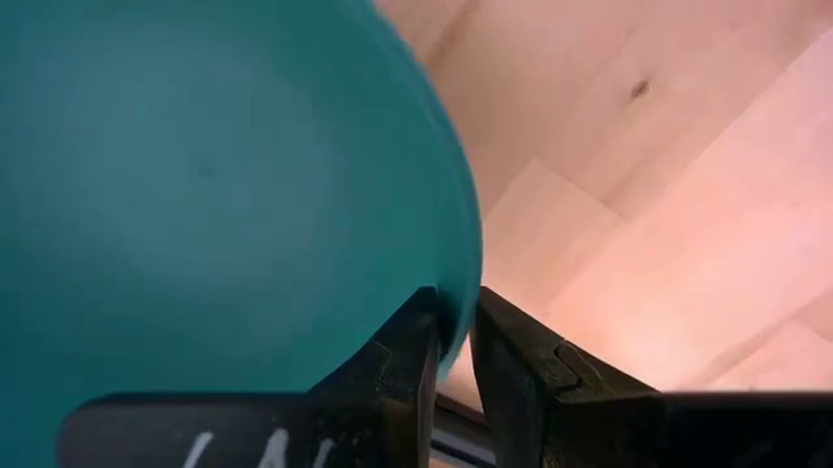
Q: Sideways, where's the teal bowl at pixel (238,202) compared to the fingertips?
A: 7.2 centimetres to the left
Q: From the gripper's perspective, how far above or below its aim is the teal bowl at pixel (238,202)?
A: 1.8 centimetres up
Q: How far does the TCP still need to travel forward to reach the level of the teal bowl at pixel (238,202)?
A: 4.2 centimetres
